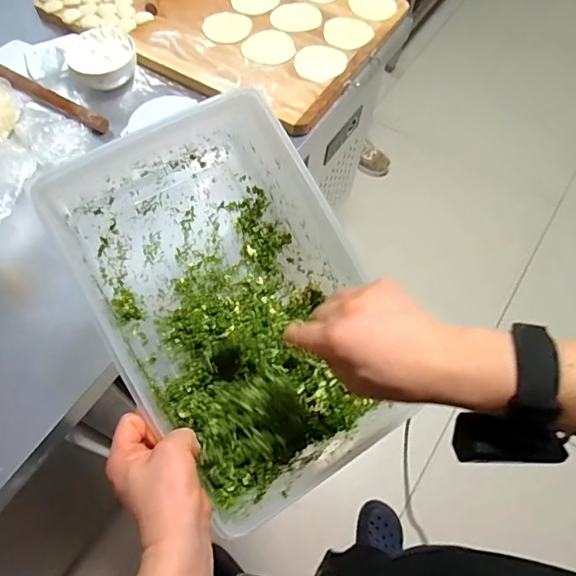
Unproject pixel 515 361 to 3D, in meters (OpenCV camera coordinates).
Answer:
(0.146, 0.047, 0.314)

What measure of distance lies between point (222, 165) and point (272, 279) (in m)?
0.149

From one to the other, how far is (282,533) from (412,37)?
1.833 meters

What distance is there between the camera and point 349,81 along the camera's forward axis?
83.4cm

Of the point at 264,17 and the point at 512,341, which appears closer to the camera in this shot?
the point at 512,341

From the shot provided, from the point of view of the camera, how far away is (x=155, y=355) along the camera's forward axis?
0.499m

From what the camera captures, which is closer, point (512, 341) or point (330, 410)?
point (512, 341)

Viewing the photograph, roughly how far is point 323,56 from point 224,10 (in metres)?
0.250

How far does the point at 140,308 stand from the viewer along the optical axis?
0.497 metres

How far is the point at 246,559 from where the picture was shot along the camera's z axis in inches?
46.60

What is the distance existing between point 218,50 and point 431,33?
138.3cm

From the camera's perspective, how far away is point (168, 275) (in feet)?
1.676

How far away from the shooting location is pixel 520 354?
31.9 cm

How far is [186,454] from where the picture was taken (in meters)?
0.374

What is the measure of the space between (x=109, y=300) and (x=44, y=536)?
78.1 cm

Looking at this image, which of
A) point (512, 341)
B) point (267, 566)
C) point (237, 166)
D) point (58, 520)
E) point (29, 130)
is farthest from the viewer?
point (267, 566)

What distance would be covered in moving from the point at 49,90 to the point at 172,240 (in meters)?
0.513

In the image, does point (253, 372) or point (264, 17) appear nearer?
point (253, 372)

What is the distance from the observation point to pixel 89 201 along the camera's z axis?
0.475 meters

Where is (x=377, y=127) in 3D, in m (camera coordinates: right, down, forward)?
(0.383, -0.698, 2.013)

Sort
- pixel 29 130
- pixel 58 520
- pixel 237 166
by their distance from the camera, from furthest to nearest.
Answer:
pixel 58 520 → pixel 29 130 → pixel 237 166

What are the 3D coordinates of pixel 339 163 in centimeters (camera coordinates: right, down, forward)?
(12.8, -31.6, 116.8)

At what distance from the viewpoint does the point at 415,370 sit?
0.332 metres
